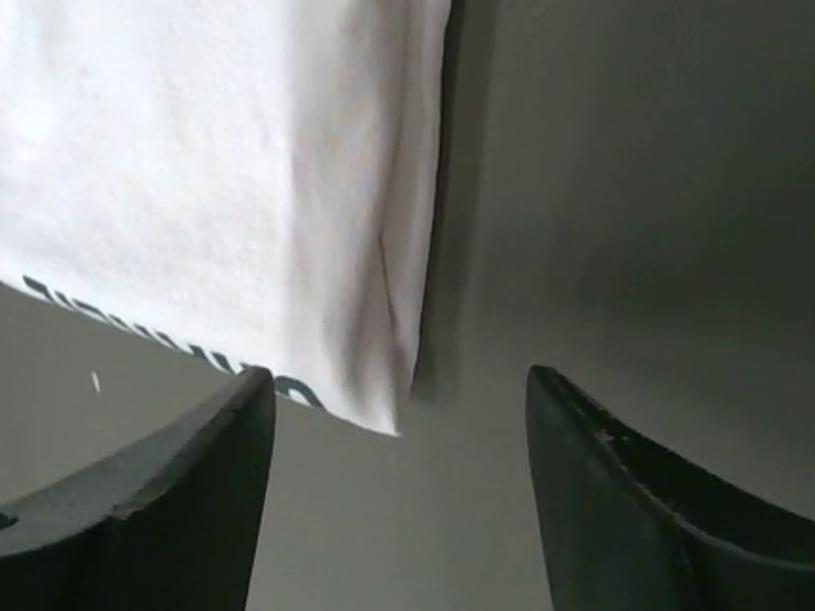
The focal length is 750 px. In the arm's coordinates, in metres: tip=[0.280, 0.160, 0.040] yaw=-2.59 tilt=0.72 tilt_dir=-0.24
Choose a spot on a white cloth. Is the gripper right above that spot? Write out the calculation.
White cloth: at (127, 59)
Spot straight below the gripper: (466, 329)
Offset right in the image ≈ -0.070 m
Offset up in the image ≈ 0.058 m
Image right, in the arm's axes = (cos(yaw), sin(yaw)) = (cos(-2.59), sin(-2.59)) = (-0.852, -0.524)
Image up, in the arm's axes = (-sin(yaw), cos(yaw)) = (0.524, -0.852)
Move = offset right · image right + offset up · image up = -0.070 · (-0.852, -0.524) + 0.058 · (0.524, -0.852) = (0.090, -0.013) m
Target = tip + move = (0.280, 0.160) + (0.090, -0.013) = (0.370, 0.147) m
Length of the move = √(0.090² + (-0.013)²) = 0.091 m
Lined up (within 0.02 m)? 0.091 ≥ 0.02, so no
